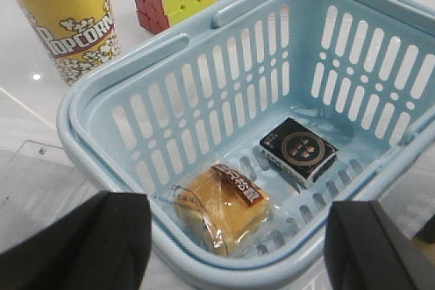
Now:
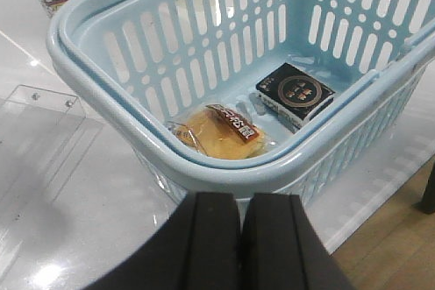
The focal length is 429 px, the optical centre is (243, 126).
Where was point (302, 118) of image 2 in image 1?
[305, 177]
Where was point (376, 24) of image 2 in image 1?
[378, 85]
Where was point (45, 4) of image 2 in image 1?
[52, 56]
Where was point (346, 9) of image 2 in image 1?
[349, 69]
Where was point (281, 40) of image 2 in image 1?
[284, 94]
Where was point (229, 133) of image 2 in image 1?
[233, 196]
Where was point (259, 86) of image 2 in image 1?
[262, 142]
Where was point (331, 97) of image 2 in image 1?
[334, 155]
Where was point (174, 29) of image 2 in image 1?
[180, 95]
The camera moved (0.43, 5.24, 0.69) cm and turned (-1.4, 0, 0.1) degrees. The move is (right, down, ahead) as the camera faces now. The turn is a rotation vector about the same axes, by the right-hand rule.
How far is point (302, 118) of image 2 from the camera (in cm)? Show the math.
In image 1: (305, 177)
Lens distortion: small
Corrected for the turn = (305, 177) rotated by (1.4, 0, -0.1) degrees = (305, 166)
Disparity in y = 166 - 118 = 48 px
Pixels from centre = 166 - 126 = 40 px
Depth = (focal length × move down - pixels from centre × move ahead) / disparity = (429 × 5.24 - 40 × 0.69) / 48 = (2247.96 - 27.6) / 48 = 2220.36 / 48 = 46.3 cm
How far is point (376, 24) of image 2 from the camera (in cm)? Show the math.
In image 1: (378, 85)
Lens distortion: small
Corrected for the turn = (378, 85) rotated by (1.4, 0, -0.1) degrees = (378, 74)
Disparity in y = 74 - 24 = 50 px
Pixels from centre = 74 - 126 = -52 px
Depth = (focal length × move down - pixels from centre × move ahead) / disparity = (429 × 5.24 - (-52) × 0.69) / 50 = (2247.96 - (-35.88)) / 50 = 2283.84 / 50 = 45.7 cm
